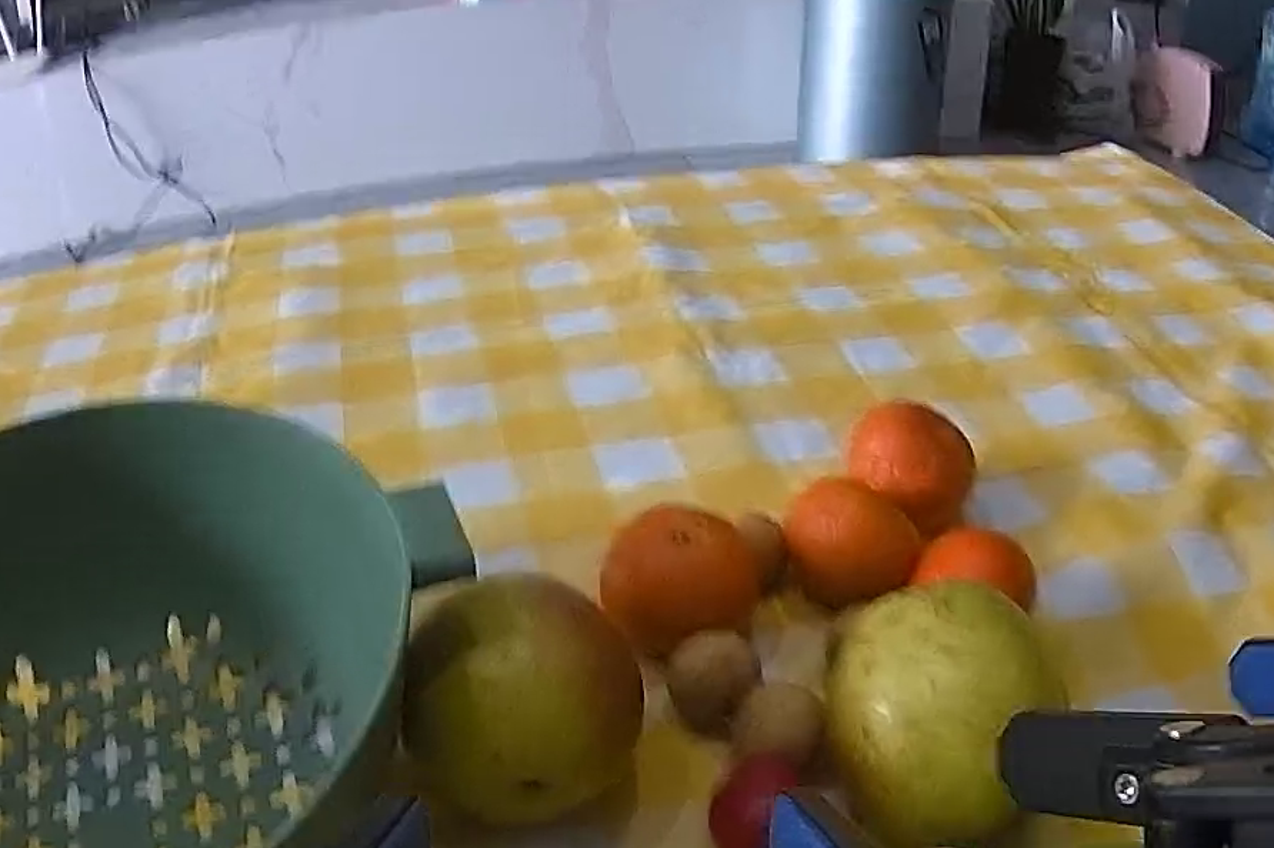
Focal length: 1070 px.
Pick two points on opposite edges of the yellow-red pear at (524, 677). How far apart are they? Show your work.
Physical span: about 6.0 cm
Opposite edges: (524, 574), (524, 828)
Apparent span = 828 - 574 = 254 px
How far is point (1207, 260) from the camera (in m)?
0.548
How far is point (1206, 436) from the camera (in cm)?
40.3
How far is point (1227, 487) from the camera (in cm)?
37.5
